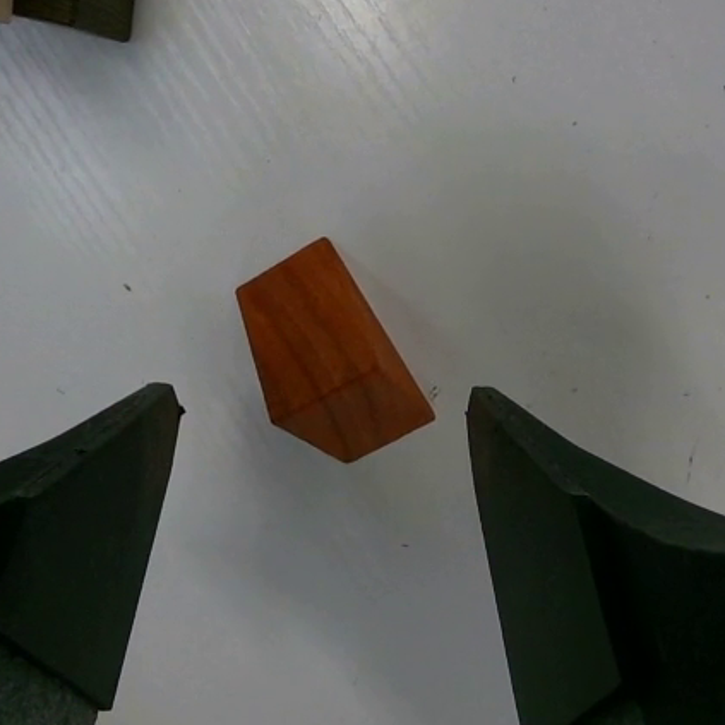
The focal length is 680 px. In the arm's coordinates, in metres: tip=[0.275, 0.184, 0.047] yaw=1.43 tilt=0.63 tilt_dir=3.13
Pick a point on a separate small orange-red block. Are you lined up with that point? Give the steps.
Separate small orange-red block: pixel (340, 388)
Spot straight below the gripper: (323, 389)
Gap right in the picture ≈ 0.004 m
Gap up in the picture ≈ 0.001 m
Picture right, in the arm's axes = (cos(yaw), sin(yaw)) = (cos(1.43), sin(1.43)) = (0.140, 0.990)
Picture up, in the arm's axes = (-sin(yaw), cos(yaw)) = (-0.990, 0.140)
Move = gap right × picture right + gap up × picture up = 0.004 × (0.140, 0.990) + 0.001 × (-0.990, 0.140) = (0.000, 0.004) m
New position = tip + move = (0.275, 0.184) + (0.000, 0.004) = (0.275, 0.188) m
Distance to move = √(0.000² + 0.004²) = 0.004 m
Lined up (within 0.02 m)? 0.004 < 0.02, so yes
